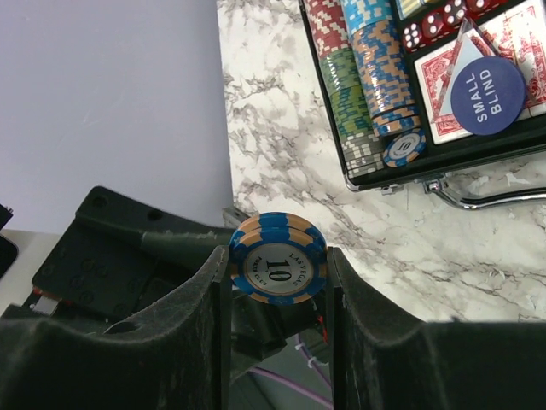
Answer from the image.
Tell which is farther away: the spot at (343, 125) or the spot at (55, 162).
spot at (55, 162)
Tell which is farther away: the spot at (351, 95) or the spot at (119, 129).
spot at (119, 129)
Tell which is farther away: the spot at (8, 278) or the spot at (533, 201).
spot at (533, 201)
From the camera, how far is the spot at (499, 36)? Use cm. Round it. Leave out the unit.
22
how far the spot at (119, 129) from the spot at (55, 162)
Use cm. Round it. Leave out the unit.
10
